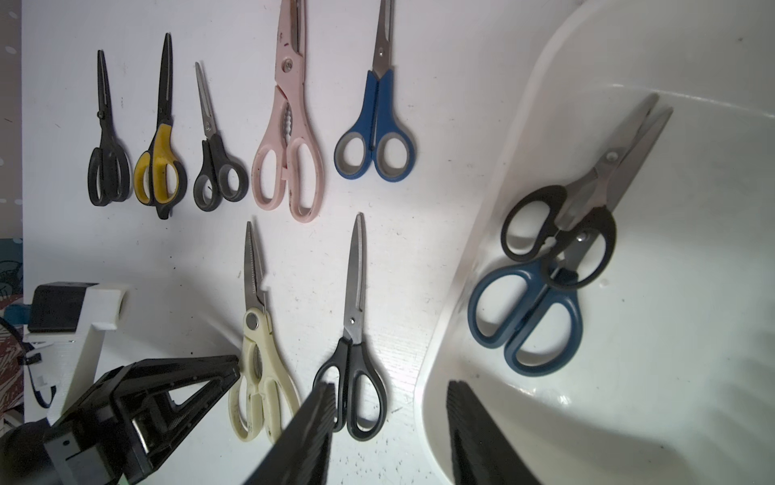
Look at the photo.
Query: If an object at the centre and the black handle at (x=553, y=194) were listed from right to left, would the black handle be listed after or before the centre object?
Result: before
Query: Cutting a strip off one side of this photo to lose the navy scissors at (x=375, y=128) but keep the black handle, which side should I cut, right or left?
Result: left
